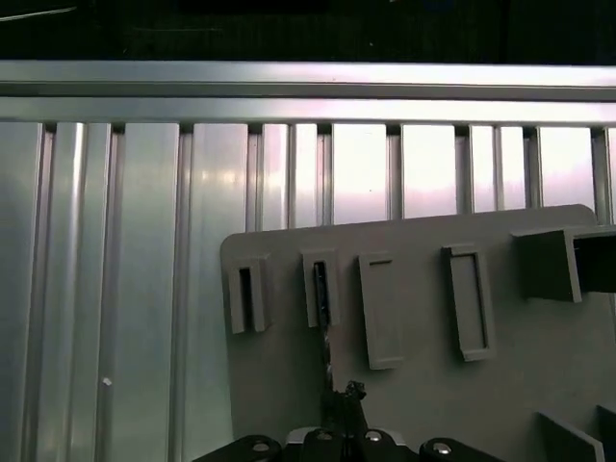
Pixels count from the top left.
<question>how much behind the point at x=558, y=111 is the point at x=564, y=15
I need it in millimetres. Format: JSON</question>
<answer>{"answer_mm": 810}</answer>
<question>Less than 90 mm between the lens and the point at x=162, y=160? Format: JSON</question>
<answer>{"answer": false}</answer>
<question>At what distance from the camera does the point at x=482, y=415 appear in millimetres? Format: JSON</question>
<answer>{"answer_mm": 201}</answer>
